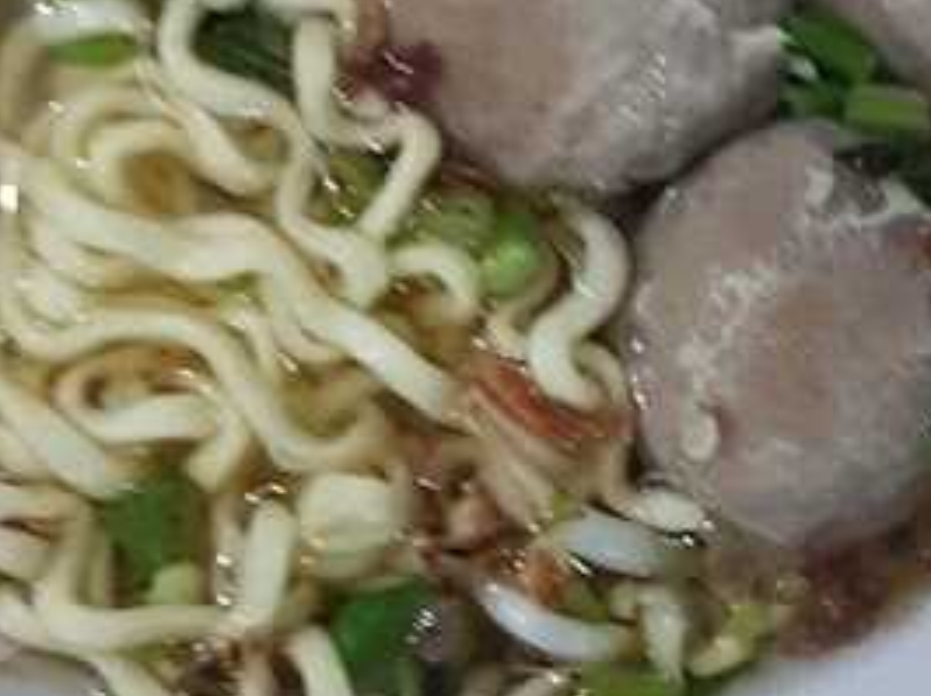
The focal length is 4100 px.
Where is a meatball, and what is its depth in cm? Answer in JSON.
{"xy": [803, 341], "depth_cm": 36.8}
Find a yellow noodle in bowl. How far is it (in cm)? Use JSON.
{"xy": [225, 358], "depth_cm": 39.0}
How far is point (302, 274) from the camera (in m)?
0.390
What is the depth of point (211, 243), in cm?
39.0
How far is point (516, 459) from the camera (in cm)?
38.6
